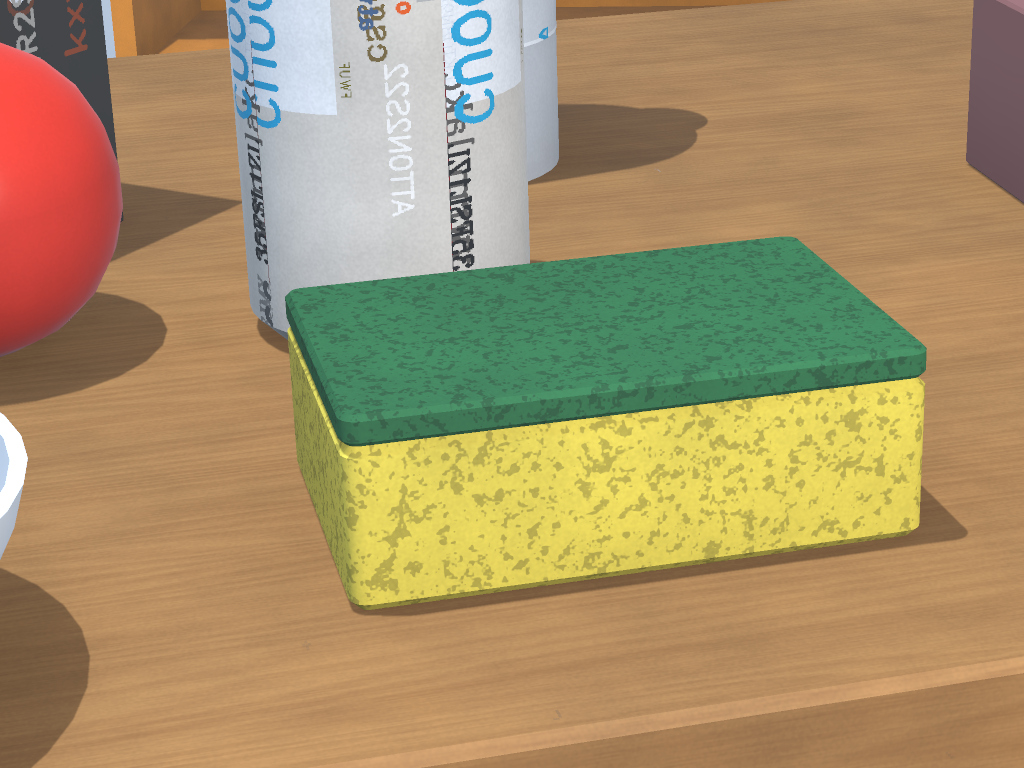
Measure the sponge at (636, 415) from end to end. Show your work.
True size ≈ 12.4 cm
Edges: (297, 452), (924, 385)
Size in pixels = √((924 − 297)² + (452 − 385)²) = 631 px
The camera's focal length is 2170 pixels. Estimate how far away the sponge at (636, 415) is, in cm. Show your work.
Distance = focal length × true size / size in pixels = 2170 × 12.4 / 631 = 42.6 cm
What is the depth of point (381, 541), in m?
0.39
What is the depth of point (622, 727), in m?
0.35
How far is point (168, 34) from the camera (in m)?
1.70
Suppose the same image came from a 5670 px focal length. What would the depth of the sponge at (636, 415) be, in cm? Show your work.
Distance = focal length × true size / size in pixels = 5670 × 12.4 / 631 = 111.4 cm
